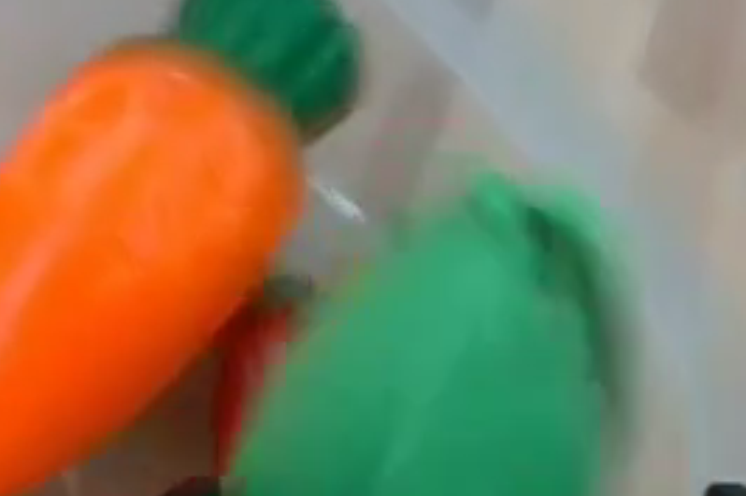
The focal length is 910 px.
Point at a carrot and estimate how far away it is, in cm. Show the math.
Pixel: (136, 211)
Edge pixels: (11, 151), (217, 328)
Size in pixels = √((217 − 11)² + (328 − 151)²) = 272 px
Actual size ≈ 3.9 cm
Depth = focal length × actual size ÷ size in pixels = 910 × 3.9 ÷ 272 = 13.0 cm
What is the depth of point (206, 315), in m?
0.138
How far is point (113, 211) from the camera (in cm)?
12.8
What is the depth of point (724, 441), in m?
0.248
